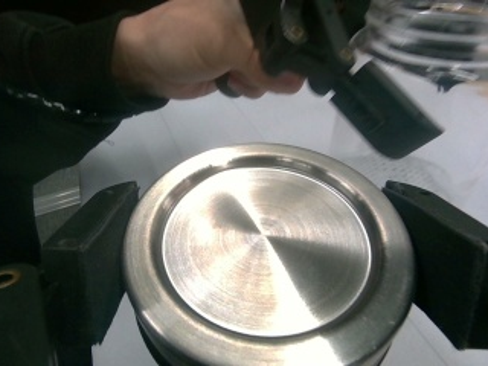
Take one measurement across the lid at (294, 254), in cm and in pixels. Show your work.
Physical size ≈ 6.4 cm
Edge pixels: (124, 254), (410, 254)
Apparent size = 410 - 124 = 286 px
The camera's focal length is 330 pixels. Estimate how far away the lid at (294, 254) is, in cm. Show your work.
Depth = focal length * physical size / apparent size = 330 * 6.4 / 286 = 7.4 cm
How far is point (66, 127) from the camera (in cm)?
22.8
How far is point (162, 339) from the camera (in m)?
0.063
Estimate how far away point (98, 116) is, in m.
0.228
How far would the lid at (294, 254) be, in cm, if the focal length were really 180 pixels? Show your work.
Depth = focal length * physical size / apparent size = 180 * 6.4 / 286 = 4.0 cm
